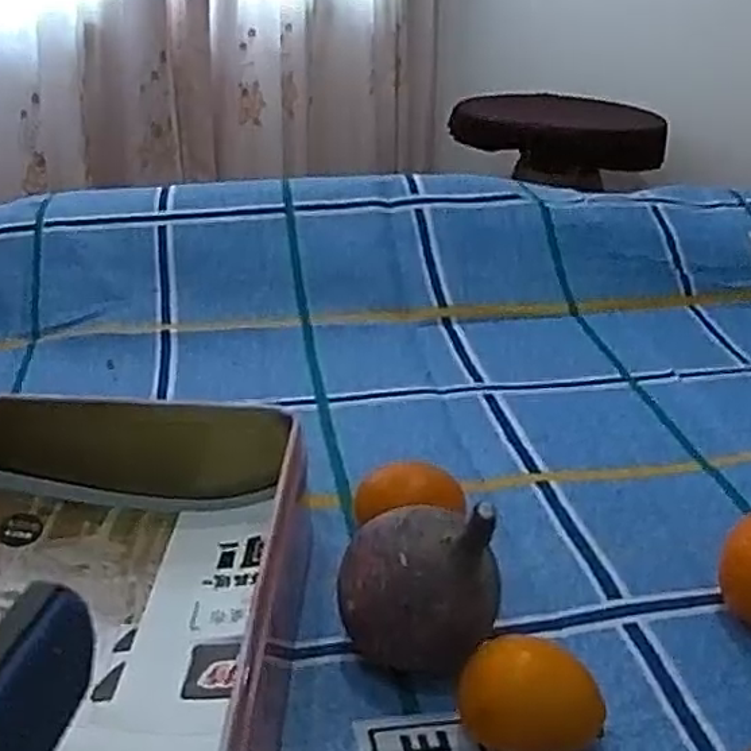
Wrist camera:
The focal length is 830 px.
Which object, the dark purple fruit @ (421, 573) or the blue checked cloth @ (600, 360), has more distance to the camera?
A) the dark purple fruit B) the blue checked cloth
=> B
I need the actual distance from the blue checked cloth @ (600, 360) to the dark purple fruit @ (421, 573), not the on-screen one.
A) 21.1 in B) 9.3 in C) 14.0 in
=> B
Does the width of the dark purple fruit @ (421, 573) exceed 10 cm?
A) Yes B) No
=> B
